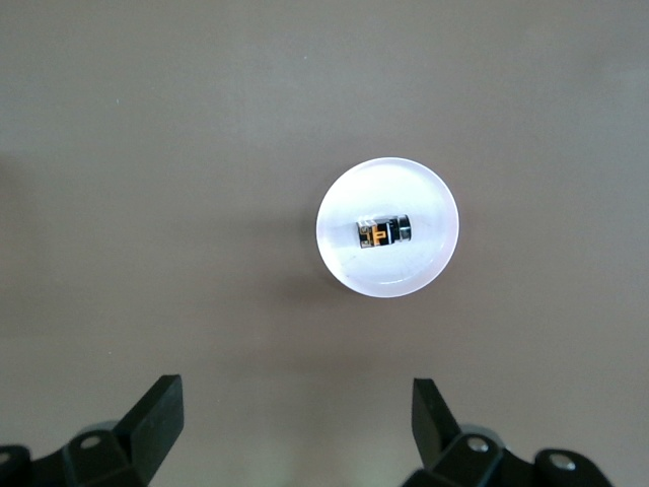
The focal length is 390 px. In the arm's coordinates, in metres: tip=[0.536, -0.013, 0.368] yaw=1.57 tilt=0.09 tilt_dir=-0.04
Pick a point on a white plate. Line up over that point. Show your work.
White plate: pixel (386, 187)
Spot straight below the gripper: (316, 235)
Error right in the picture ≈ 0.092 m
Error up in the picture ≈ 0.061 m
Picture right, in the arm's axes = (cos(yaw), sin(yaw)) = (cos(1.57), sin(1.57)) = (0.001, 1.000)
Picture up, in the arm's axes = (-sin(yaw), cos(yaw)) = (-1.000, 0.001)
Move = error right × picture right + error up × picture up = 0.092 × (0.001, 1.000) + 0.061 × (-1.000, 0.001) = (-0.061, 0.092) m
Goal = tip + move = (0.536, -0.013) + (-0.061, 0.092) = (0.475, 0.079) m
Length of the move = √((-0.061)² + 0.092²) = 0.110 m
Lined up already (within 0.02 m)? 0.110 ≥ 0.02, so no
